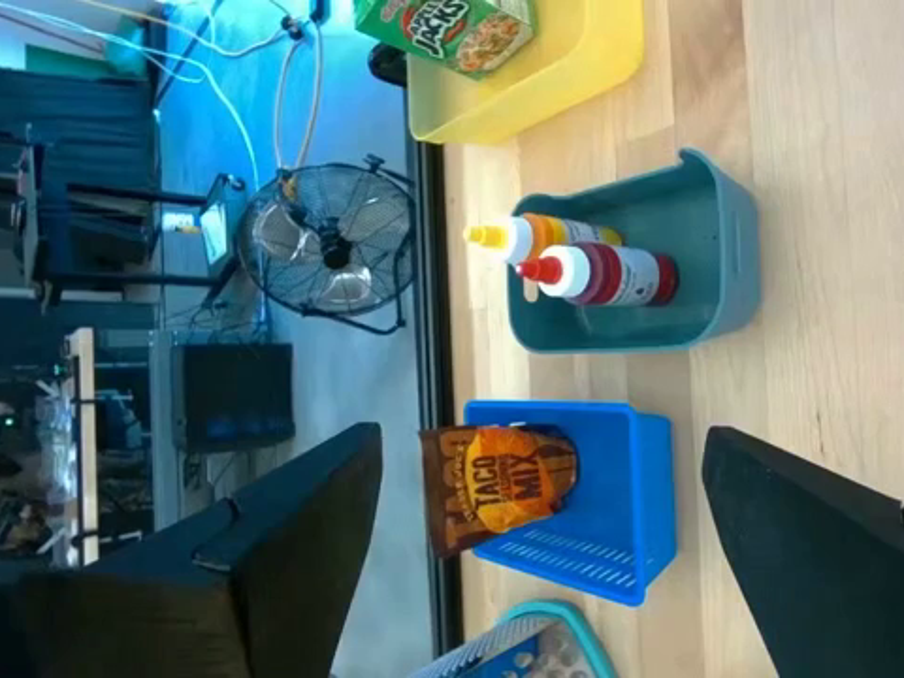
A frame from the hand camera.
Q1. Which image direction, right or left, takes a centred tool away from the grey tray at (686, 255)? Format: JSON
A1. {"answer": "left"}

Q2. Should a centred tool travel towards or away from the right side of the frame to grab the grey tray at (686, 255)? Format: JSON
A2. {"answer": "towards"}

